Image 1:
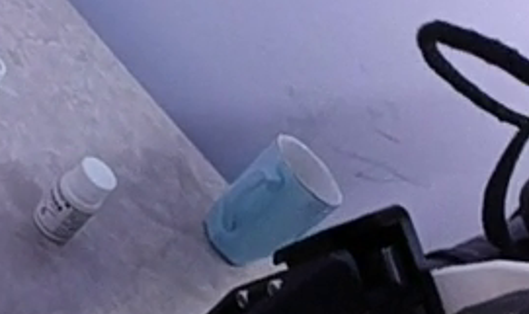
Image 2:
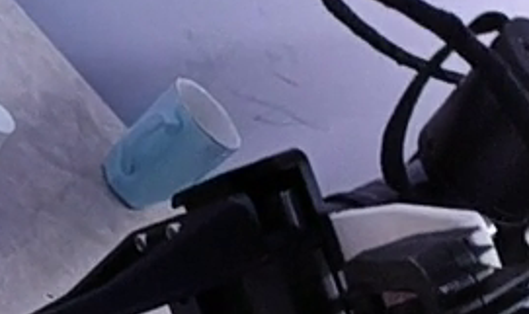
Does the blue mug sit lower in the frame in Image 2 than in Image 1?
no
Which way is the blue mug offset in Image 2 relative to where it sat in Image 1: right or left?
left
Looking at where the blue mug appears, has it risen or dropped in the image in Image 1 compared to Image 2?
dropped
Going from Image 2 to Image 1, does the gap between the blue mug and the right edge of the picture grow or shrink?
shrink
